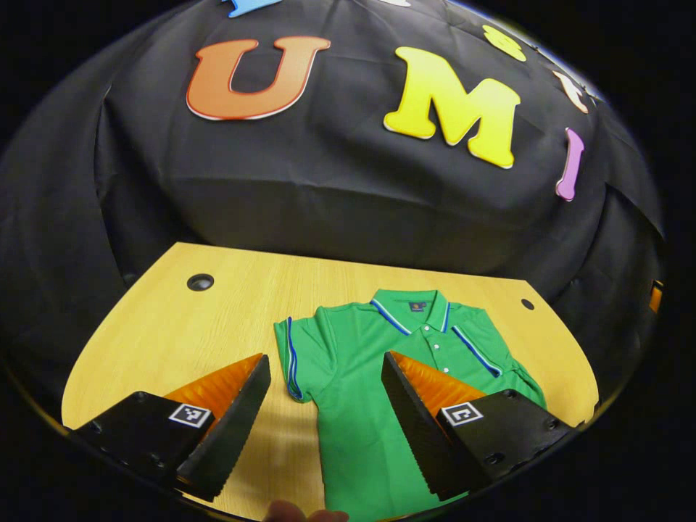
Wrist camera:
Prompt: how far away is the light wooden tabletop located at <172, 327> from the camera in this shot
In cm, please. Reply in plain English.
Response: Relative to the camera, the light wooden tabletop located at <172, 327> sits at a depth of 25 centimeters.

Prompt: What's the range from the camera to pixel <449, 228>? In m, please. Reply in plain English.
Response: From where the picture was taken, pixel <449, 228> is about 0.52 meters away.

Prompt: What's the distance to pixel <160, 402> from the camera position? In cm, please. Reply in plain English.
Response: The camera sees pixel <160, 402> at a depth of 5 centimeters.

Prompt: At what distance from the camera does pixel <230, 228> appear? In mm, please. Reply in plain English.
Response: The camera is separated from pixel <230, 228> by 456 millimeters.

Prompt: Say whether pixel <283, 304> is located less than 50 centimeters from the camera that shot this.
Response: yes

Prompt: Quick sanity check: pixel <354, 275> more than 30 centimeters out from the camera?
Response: yes

